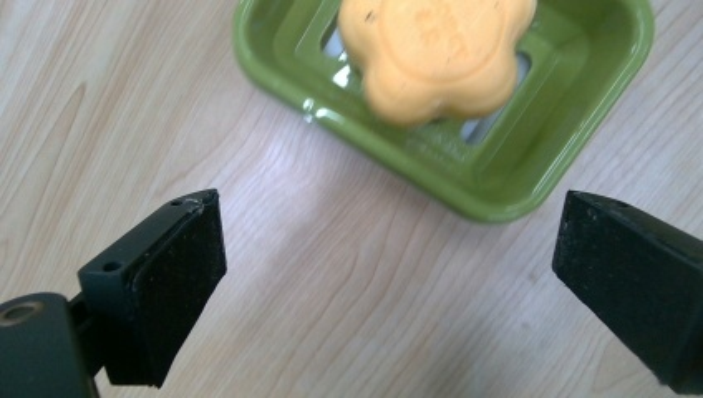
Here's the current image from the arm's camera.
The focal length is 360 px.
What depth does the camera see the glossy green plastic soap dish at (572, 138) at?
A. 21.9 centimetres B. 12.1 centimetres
B. 12.1 centimetres
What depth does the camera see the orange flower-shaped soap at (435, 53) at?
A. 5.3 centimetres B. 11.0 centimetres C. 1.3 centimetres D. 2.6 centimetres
B. 11.0 centimetres
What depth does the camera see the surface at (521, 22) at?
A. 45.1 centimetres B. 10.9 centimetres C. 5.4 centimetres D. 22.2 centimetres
B. 10.9 centimetres
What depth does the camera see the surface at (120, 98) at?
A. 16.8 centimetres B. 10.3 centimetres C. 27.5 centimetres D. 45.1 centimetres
A. 16.8 centimetres
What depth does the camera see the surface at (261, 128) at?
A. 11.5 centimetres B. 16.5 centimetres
B. 16.5 centimetres
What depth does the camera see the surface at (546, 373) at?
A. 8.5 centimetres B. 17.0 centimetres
B. 17.0 centimetres
